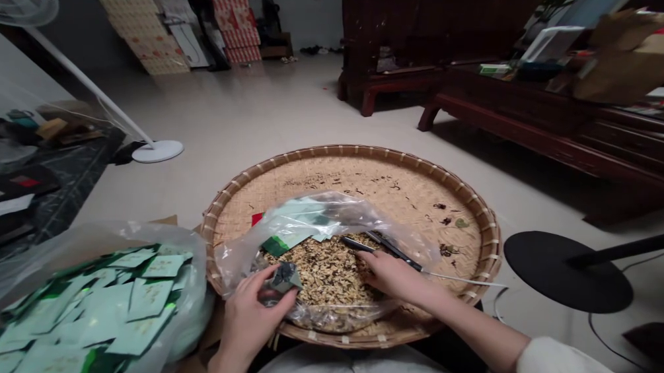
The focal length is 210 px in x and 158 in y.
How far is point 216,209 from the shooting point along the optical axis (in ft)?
1.764

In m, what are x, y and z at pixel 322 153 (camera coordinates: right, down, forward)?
(-0.035, -0.150, 0.740)

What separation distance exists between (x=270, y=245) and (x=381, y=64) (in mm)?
2044

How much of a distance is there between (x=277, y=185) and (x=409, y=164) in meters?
0.437

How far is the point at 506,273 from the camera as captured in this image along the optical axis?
0.855m

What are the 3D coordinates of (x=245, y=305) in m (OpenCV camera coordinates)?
(-0.107, 0.196, 0.236)

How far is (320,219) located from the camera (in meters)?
0.463

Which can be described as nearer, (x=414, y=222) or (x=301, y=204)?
(x=301, y=204)

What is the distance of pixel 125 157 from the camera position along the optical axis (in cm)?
154.4

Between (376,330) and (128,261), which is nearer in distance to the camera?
(376,330)

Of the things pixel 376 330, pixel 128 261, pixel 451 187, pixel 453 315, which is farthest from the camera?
pixel 451 187

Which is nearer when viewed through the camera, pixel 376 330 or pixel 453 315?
pixel 453 315

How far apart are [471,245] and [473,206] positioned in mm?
129

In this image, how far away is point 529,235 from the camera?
1.021m

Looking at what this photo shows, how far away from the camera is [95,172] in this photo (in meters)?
1.404

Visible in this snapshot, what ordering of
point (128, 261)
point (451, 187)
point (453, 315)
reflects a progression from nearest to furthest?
point (453, 315), point (128, 261), point (451, 187)

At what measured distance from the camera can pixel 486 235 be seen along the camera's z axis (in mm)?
455

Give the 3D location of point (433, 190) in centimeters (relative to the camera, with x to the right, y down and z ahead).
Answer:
(29.7, 1.8, 61.9)

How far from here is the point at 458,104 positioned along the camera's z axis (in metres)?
1.480

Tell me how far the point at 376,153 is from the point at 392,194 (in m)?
0.204

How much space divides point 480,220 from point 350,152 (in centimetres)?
45.7

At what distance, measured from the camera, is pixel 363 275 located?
0.399 meters

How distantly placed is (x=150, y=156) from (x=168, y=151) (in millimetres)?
127
